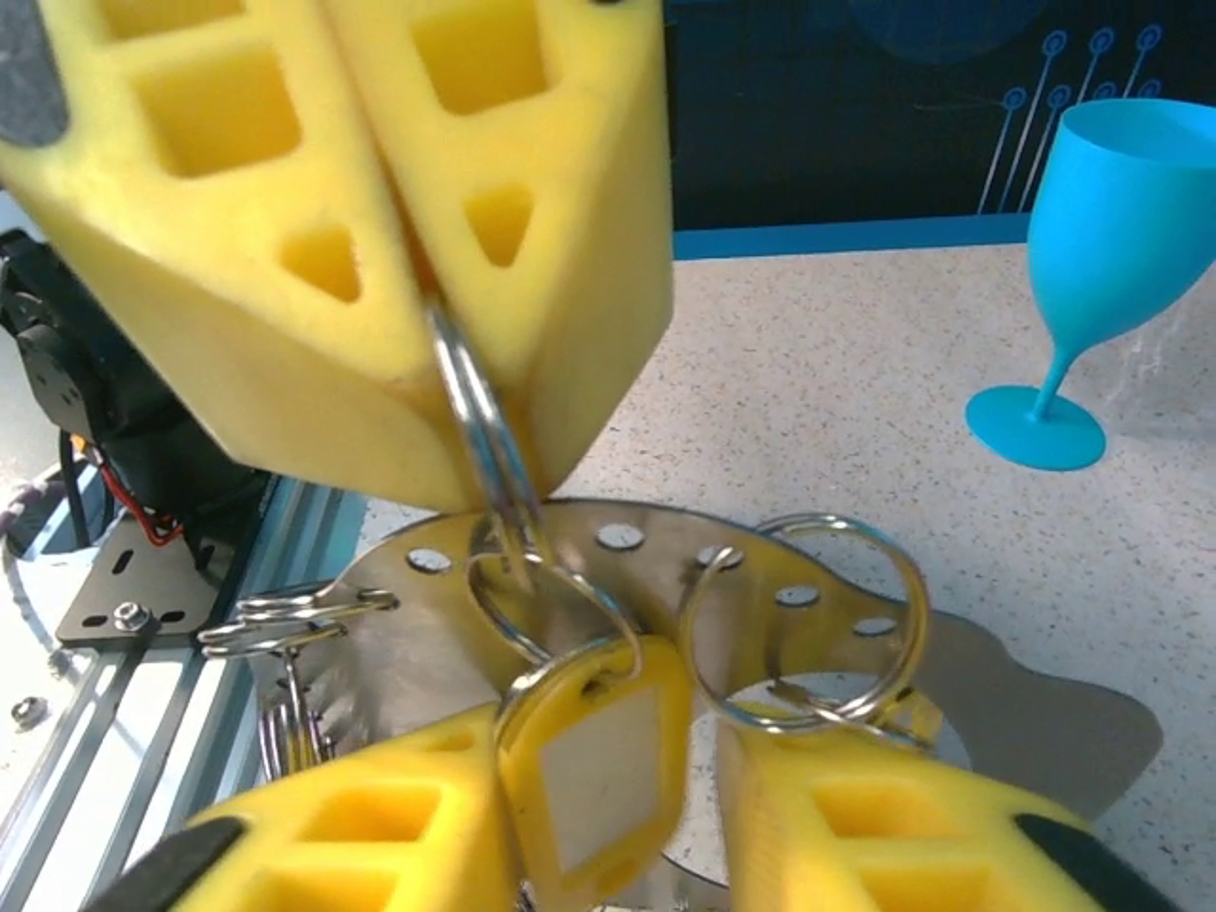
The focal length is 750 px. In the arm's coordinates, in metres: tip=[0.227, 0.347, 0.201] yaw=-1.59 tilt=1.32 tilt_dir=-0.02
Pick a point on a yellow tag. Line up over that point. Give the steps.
Yellow tag: at (593, 770)
Going straight down, the gripper lands at: (621, 739)
Error right in the image: about -0.003 m
Error up in the image: about -0.008 m
Image right, in the arm's axes = (cos(yaw), sin(yaw)) = (cos(-1.59), sin(-1.59)) = (-0.019, -1.000)
Image up, in the arm's axes = (-sin(yaw), cos(yaw)) = (1.000, -0.019)
Move = error right * image right + error up * image up = -0.003 * (-0.019, -1.000) + (-0.008) * (1.000, -0.019) = (-0.008, 0.003) m
Goal = tip + move = (0.227, 0.347) + (-0.008, 0.003) = (0.219, 0.350) m
Length of the move = sqrt((-0.008)^2 + 0.003^2) = 0.009 m
Lined up to begin with (within 0.02 m)? 0.009 < 0.02, so yes
